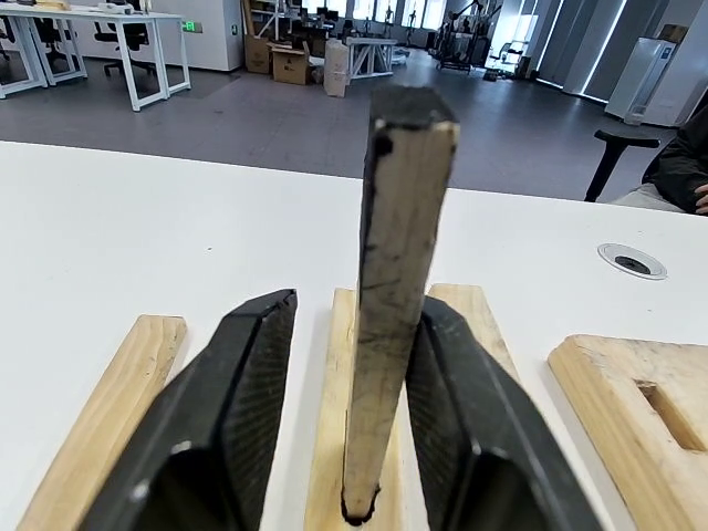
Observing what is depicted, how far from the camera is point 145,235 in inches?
10.22

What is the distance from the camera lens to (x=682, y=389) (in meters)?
0.167

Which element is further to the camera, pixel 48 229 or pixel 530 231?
pixel 530 231

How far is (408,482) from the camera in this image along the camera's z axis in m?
0.140

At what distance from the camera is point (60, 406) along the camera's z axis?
150 mm

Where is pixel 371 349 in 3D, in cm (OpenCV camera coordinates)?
(0.4, 1.5, 7.3)

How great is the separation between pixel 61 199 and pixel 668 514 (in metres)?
0.435

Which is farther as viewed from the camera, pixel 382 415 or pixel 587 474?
pixel 587 474

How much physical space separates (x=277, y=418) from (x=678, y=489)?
0.159 meters

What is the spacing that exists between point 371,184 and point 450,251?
0.837 ft

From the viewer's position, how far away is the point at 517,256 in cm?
30.0

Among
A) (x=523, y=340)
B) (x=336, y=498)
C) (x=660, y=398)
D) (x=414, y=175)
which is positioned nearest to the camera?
(x=414, y=175)

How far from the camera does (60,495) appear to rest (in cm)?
11.4

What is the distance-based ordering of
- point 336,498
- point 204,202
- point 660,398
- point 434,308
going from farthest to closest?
point 204,202 > point 660,398 > point 336,498 > point 434,308

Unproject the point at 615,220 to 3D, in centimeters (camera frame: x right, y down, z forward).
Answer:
(30.3, -7.0, 38.7)

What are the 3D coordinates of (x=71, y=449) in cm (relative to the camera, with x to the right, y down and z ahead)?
(-10.7, 6.4, 12.6)

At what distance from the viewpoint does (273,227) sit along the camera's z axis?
0.951 ft

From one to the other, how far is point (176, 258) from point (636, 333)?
33.2cm

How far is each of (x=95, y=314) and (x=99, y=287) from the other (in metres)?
0.026

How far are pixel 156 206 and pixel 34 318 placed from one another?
13.8 cm

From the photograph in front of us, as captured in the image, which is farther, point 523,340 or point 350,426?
point 523,340

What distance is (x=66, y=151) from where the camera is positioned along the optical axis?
1.177 ft

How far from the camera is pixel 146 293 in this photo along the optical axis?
0.211m
